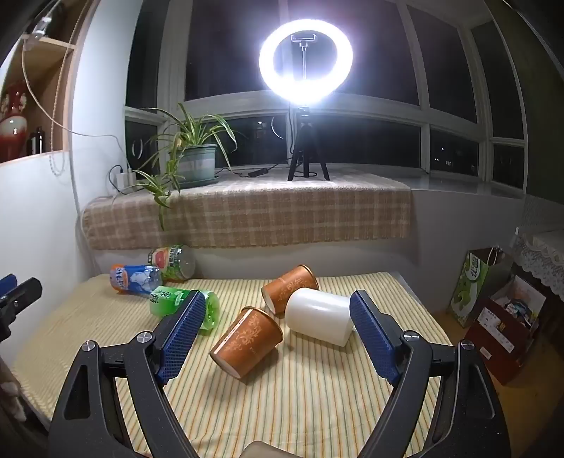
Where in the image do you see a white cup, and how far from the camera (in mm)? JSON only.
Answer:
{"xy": [319, 316], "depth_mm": 273}

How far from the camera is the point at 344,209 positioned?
461 millimetres

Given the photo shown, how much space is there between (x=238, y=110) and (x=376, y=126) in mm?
811

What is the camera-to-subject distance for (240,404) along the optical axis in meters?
0.197

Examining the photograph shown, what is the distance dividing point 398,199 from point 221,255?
0.437 meters

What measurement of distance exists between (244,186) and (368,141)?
98.5 centimetres

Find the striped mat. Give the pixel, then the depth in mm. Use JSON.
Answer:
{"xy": [317, 398], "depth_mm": 202}

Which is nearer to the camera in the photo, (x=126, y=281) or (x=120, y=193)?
(x=126, y=281)

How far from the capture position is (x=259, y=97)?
1.005m

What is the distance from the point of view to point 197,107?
1.010 meters

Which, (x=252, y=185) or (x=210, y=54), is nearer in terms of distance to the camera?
(x=252, y=185)

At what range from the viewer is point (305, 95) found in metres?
0.464

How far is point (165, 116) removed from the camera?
38.80 inches

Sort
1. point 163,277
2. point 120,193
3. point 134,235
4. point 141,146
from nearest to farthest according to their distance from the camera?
point 163,277 → point 134,235 → point 120,193 → point 141,146

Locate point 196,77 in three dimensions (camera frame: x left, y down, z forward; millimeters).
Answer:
(480, -925, 965)

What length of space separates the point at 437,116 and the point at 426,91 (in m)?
0.191

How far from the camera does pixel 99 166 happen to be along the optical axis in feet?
1.772

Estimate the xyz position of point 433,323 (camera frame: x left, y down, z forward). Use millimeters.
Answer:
(-268, 154, 280)

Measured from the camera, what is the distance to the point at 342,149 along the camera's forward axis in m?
1.145
